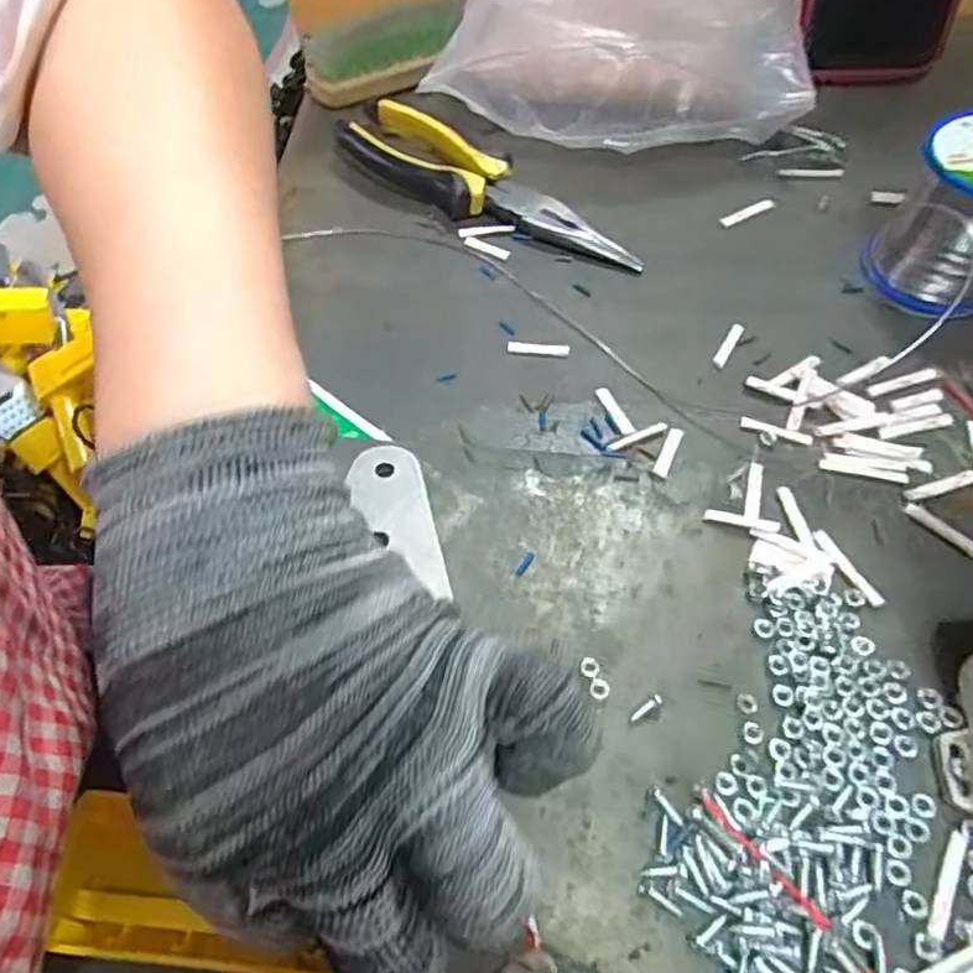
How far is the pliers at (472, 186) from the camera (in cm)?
40.3
